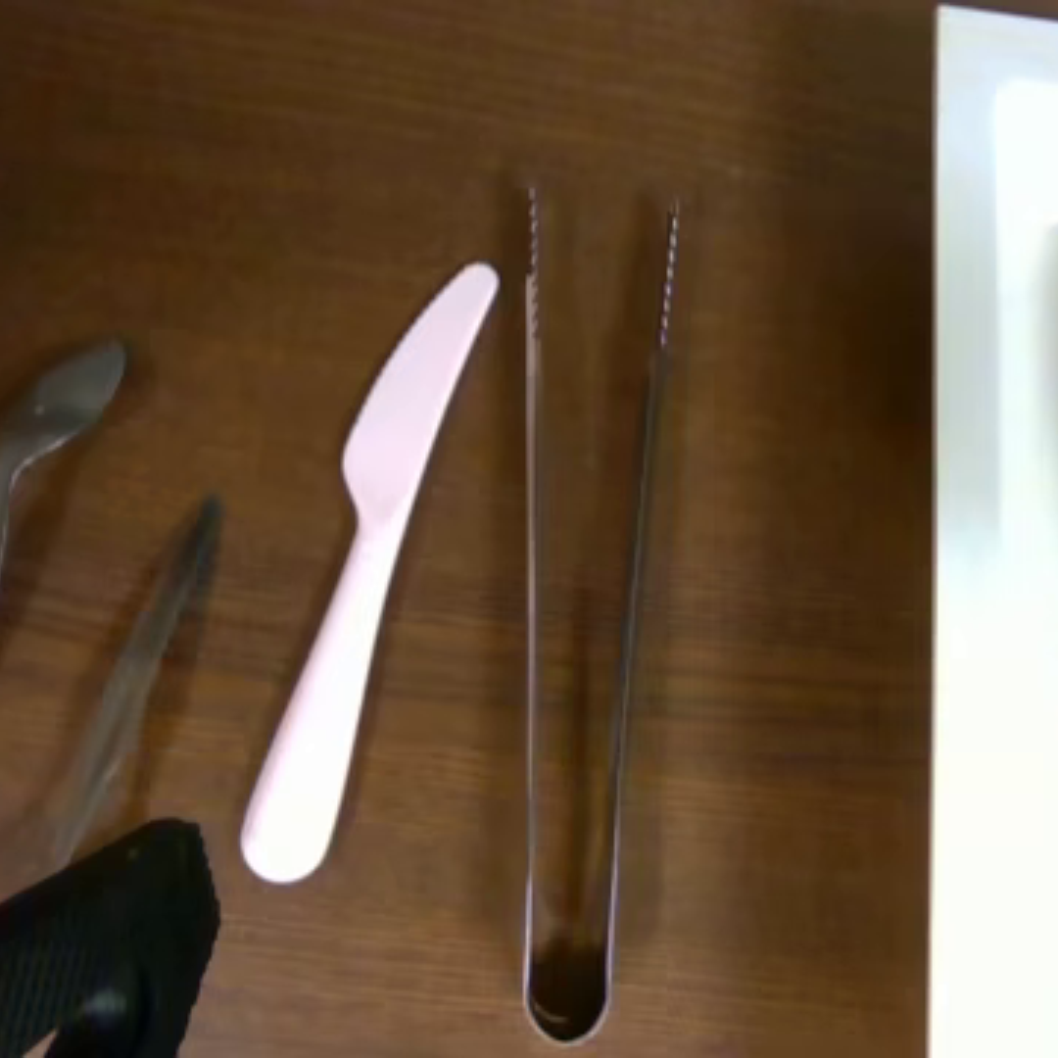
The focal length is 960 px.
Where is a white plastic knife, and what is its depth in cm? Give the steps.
Pixel: (395, 427)
Edge pixels: (267, 879), (444, 288)
Apparent size = sqrt((444 - 267)**2 + (879 - 288)**2) = 617 px
Real size ~ 16.4 cm
Depth = focal length * real size / apparent size = 960 * 16.4 / 617 = 25.5 cm
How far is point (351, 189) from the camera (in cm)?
27.6
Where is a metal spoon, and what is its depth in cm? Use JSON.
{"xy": [51, 415], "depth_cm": 25.4}
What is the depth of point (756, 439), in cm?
27.6
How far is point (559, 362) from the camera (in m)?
0.27
